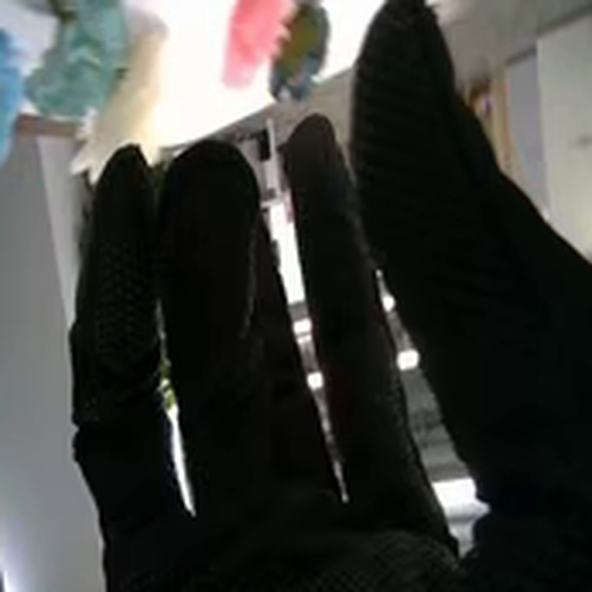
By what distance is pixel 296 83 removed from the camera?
0.886 feet

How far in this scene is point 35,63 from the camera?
0.679 ft

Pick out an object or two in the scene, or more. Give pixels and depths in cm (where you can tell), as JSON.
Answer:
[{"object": "dark flower", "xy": [299, 49], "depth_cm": 26.4}, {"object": "pink flower", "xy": [261, 1], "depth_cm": 18.2}, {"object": "teal flower", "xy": [83, 39]}]

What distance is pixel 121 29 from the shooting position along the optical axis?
0.169 metres

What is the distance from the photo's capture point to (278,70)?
0.269 m
